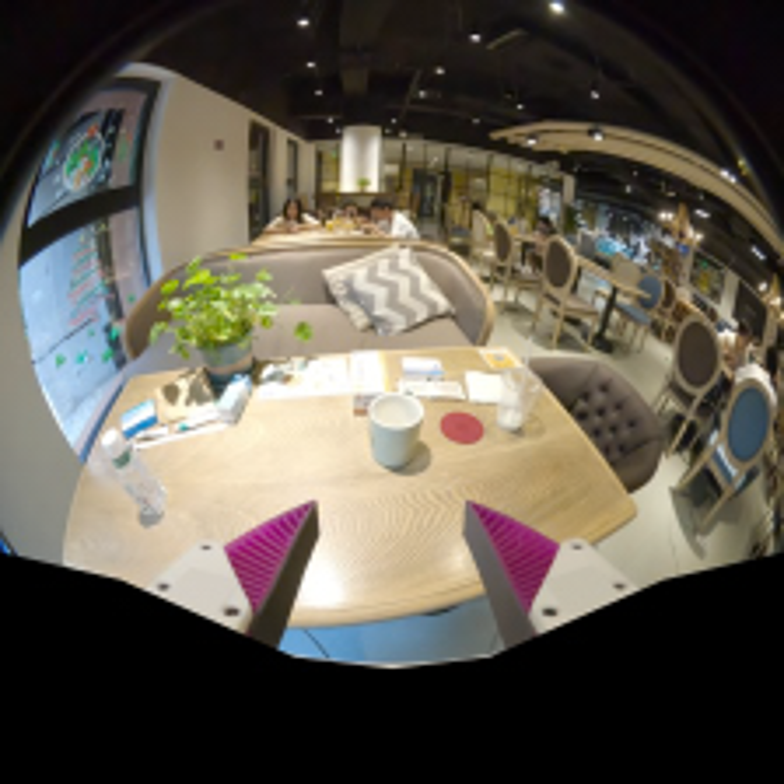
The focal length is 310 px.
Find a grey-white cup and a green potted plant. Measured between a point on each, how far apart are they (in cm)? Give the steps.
Grey-white cup: pixel (397, 428), depth ≈ 44.4 cm
Green potted plant: pixel (218, 316), depth ≈ 53.8 cm
Offset in the image plane ≈ 41.5 cm
Depth offset = 53.8 - 44.4 = 9.4 cm
Total distance = √(offset in the image plane² + depth offset²) = √(41.5² + 9.4²) = 42.6 cm
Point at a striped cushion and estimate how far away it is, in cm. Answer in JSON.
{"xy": [390, 288], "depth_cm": 135.8}
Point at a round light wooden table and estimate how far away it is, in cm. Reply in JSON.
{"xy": [351, 491], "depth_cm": 46.1}
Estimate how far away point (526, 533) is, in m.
0.111
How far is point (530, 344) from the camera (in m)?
2.501
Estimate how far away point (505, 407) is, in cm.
56.5
